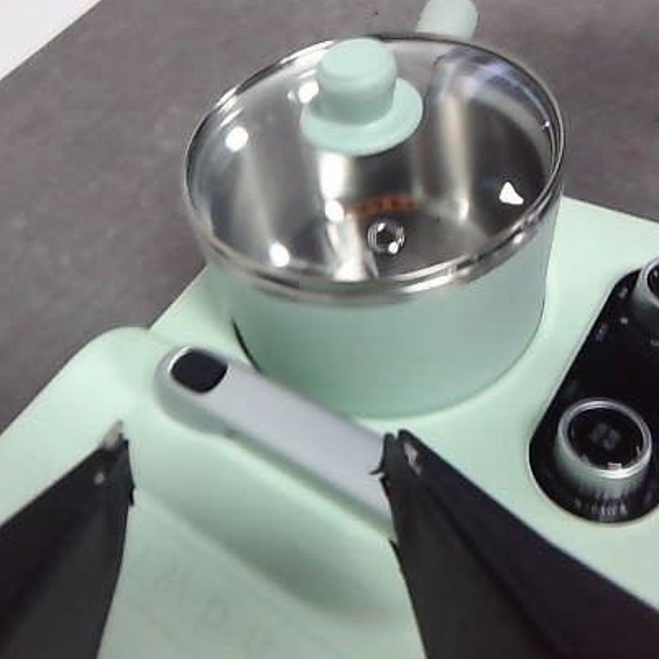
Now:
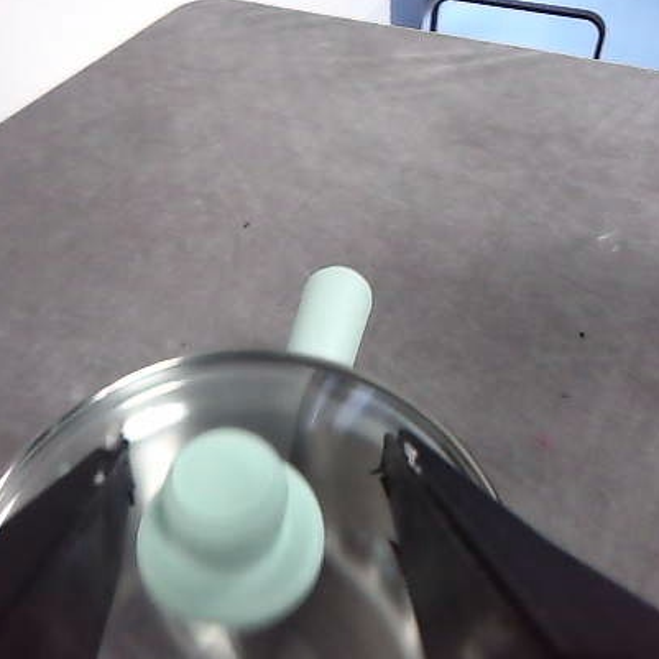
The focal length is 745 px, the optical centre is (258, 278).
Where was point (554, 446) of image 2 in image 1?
[644, 155]
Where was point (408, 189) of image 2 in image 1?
out of view
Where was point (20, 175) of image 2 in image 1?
out of view
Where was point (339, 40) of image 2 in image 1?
out of view
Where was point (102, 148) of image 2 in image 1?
out of view
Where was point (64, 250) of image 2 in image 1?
[222, 47]
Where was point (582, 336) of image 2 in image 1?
out of view
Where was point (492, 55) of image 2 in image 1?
out of view
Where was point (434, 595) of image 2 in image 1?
on the gripper
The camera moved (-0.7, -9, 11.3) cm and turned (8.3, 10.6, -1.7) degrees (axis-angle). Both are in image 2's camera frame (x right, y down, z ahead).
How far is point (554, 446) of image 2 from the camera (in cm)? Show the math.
Same point in image 1: (644, 155)
Lens distortion: small
With the camera's turn undone = (644, 155) rotated by (-8.3, -10.6, 1.7) degrees = (481, 278)
Parallax in y = 278 − 446 = -168 px
Pixels from centre = 278 − 278 = 0 px
Depth = (focal length × move down − pixels from centre × move ahead) / parallax = (745 × (-9) − 0 × 11.3) / (-168) = (-6705 − 0) / (-168) = -6705 / (-168) = 39.9 cm
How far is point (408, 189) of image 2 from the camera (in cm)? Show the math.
Same point in image 1: out of view, so can't triangulate
Depth by eye ≈ 58.5 cm
